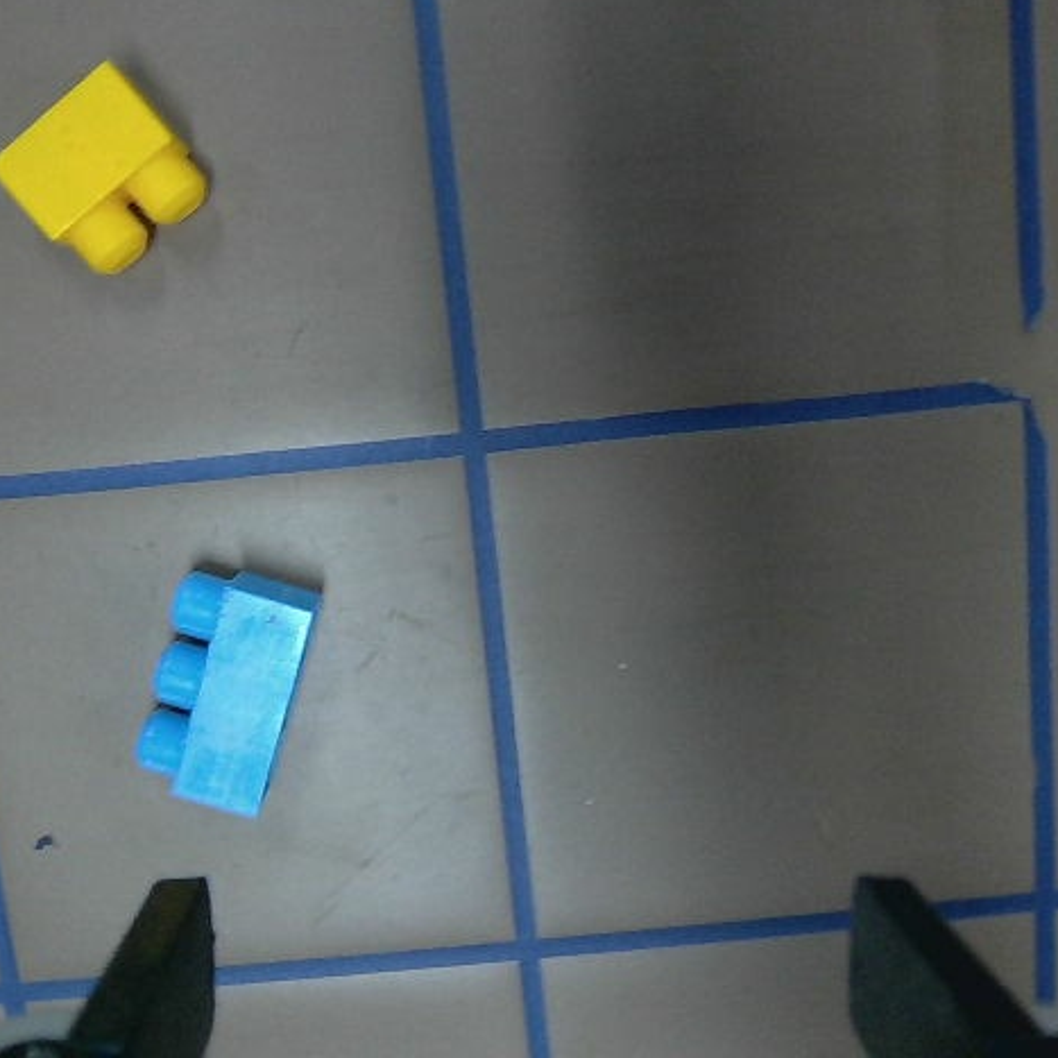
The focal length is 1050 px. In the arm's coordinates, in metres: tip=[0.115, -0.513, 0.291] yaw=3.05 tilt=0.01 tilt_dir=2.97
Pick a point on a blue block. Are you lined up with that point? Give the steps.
Blue block: at (227, 678)
Where the gripper would land: (480, 571)
Offset right in the picture ≈ -0.106 m
Offset up in the picture ≈ -0.038 m
Picture right, in the arm's axes = (cos(yaw), sin(yaw)) = (cos(3.05), sin(3.05)) = (-0.996, 0.091)
Picture up, in the arm's axes = (-sin(yaw), cos(yaw)) = (-0.091, -0.996)
Move = offset right · picture right + offset up · picture up = -0.106 · (-0.996, 0.091) + (-0.038) · (-0.091, -0.996) = (0.109, 0.028) m
New position = tip + move = (0.115, -0.513) + (0.109, 0.028) = (0.224, -0.485) m
Length of the move = √(0.109² + 0.028²) = 0.113 m
Lined up (within 0.02 m)? 0.113 ≥ 0.02, so no
